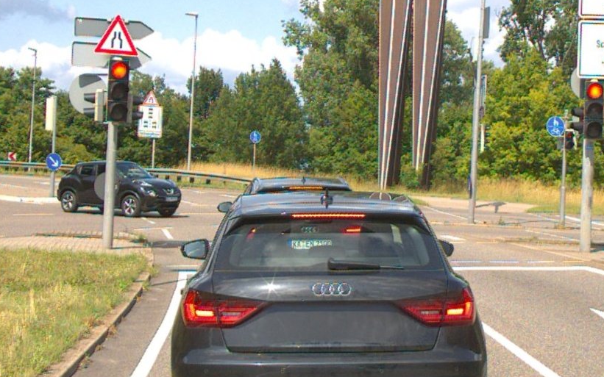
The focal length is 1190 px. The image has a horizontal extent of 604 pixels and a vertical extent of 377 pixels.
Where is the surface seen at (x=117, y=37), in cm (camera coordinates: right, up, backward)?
(-350, 273, -2263)

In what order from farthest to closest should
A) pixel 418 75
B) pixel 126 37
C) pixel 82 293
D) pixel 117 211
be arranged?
pixel 418 75, pixel 117 211, pixel 126 37, pixel 82 293

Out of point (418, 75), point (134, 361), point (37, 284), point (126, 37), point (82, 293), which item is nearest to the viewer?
point (134, 361)

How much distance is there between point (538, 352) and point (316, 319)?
4.64 m

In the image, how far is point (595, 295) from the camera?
15099 mm

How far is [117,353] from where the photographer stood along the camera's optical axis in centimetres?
1024

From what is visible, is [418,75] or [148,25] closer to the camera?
[148,25]

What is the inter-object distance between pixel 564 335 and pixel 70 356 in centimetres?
474

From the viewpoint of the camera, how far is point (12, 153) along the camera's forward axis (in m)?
76.9

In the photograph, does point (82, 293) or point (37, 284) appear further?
point (37, 284)

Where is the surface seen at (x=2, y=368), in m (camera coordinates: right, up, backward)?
(-2.10, -1.21, -8.44)

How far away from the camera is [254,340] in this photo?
608 centimetres

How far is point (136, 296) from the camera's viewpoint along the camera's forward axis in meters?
14.5

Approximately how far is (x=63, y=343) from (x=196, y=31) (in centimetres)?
5189

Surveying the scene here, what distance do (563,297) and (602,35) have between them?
10.4 m

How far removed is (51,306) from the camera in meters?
12.3

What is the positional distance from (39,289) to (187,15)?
47.9m

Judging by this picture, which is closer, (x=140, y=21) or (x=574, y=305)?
(x=574, y=305)

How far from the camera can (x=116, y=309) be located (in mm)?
12971

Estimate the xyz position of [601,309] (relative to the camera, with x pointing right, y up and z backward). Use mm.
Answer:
(3421, -1320, -13486)

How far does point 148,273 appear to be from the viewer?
17526mm

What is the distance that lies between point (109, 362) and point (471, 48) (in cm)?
3538

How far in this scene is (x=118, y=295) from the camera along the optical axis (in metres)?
13.7
